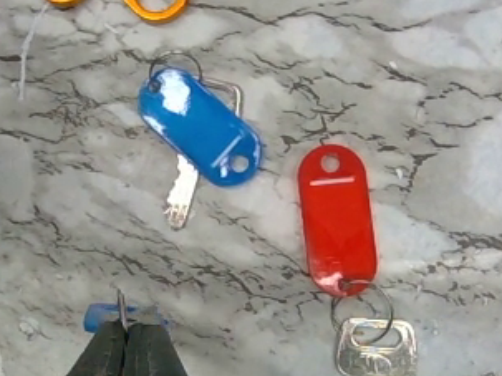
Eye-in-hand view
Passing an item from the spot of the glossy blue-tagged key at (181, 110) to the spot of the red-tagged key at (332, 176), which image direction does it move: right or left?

right

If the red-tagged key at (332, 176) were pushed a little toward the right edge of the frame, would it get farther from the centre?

yes

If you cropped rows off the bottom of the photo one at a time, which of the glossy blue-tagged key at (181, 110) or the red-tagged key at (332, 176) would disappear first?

the red-tagged key

